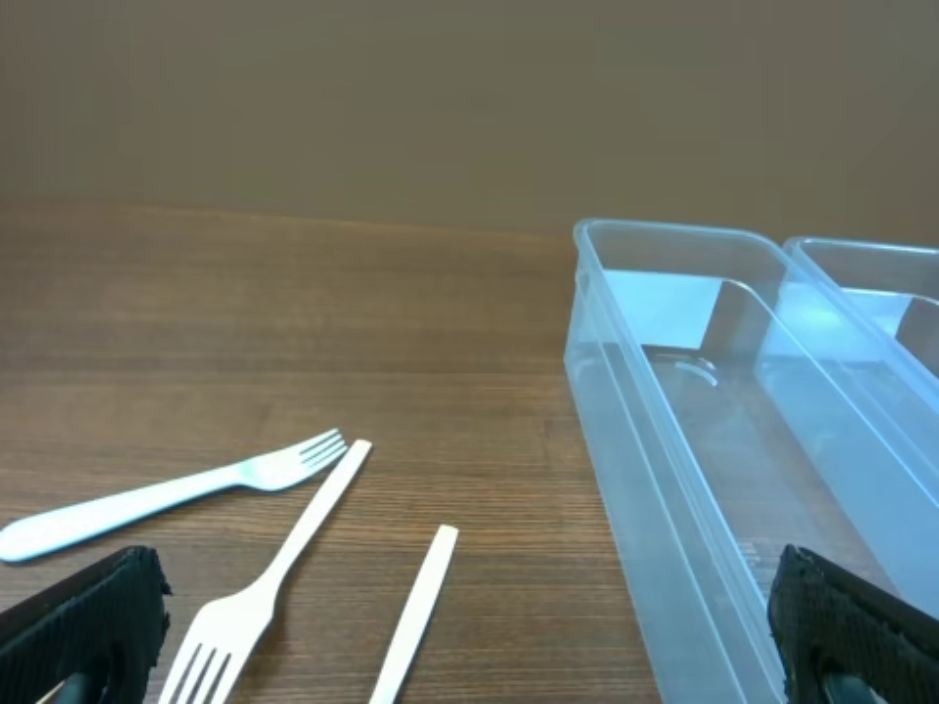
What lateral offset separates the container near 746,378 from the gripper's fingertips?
Maybe 193mm right.
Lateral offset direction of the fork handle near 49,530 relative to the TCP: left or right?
left
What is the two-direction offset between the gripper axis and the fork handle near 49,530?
You'd move 188mm left and 123mm down.
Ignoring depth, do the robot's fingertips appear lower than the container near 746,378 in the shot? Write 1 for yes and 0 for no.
1.
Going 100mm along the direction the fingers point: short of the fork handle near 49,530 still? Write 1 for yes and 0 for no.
1
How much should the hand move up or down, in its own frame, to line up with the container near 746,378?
Move 138mm down.
